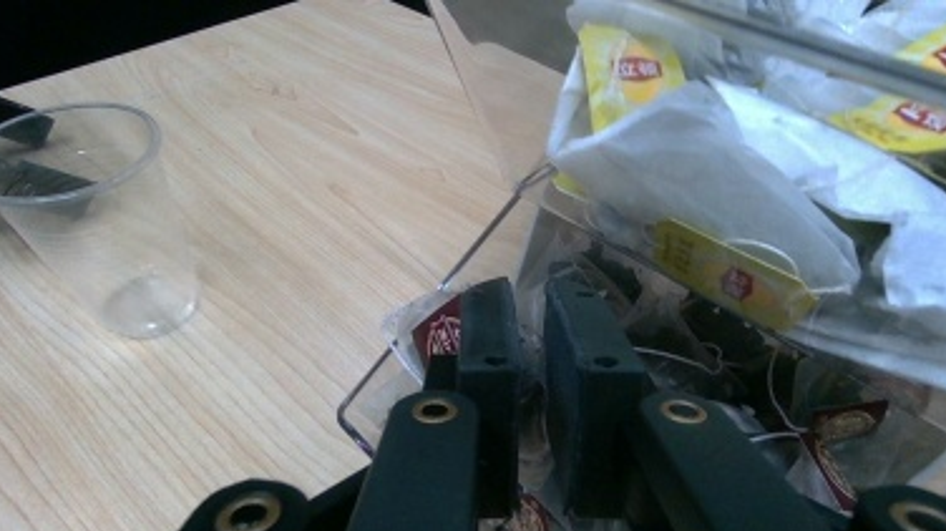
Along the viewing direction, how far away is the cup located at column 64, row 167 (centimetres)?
24.4 centimetres
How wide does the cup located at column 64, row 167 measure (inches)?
2.5 inches
